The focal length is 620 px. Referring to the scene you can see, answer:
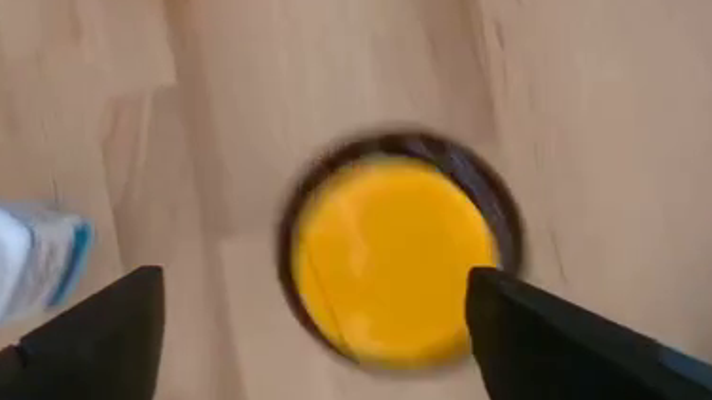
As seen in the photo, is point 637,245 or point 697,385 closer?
point 697,385

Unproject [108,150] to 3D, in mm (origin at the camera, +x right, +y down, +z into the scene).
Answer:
(-123, -25, 291)

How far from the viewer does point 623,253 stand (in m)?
0.272

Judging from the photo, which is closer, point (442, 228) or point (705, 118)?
point (442, 228)

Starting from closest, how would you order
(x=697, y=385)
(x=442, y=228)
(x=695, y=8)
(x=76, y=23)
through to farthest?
(x=697, y=385)
(x=442, y=228)
(x=695, y=8)
(x=76, y=23)

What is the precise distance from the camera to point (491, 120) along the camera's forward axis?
27.6cm

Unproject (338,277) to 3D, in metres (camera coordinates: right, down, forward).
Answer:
(-0.005, 0.018, 0.143)

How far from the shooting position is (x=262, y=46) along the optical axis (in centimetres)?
28.4

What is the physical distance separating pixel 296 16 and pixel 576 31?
12.1 cm

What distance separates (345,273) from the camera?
0.466 ft

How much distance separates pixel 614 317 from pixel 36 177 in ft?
0.907

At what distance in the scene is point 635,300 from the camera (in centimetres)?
27.1

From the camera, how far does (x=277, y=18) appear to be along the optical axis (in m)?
0.283

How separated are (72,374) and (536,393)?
0.062 m

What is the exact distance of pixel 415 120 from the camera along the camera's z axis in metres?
0.278

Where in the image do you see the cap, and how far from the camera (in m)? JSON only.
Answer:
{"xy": [392, 260], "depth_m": 0.141}

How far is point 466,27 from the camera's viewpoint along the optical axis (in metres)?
0.276

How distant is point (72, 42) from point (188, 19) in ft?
0.207
